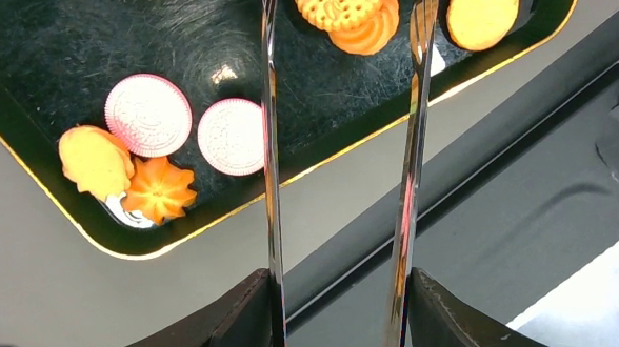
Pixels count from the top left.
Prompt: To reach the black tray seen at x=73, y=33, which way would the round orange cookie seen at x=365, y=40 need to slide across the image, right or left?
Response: left

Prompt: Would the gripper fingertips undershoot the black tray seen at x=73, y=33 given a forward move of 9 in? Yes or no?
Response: no

